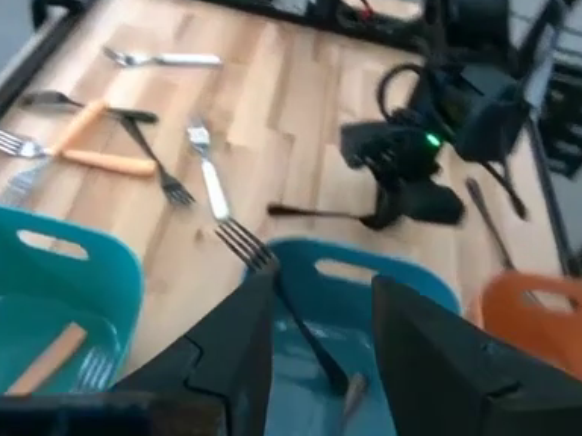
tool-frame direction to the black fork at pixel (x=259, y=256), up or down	down
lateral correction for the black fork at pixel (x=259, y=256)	left
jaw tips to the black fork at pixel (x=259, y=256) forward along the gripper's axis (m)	0.27
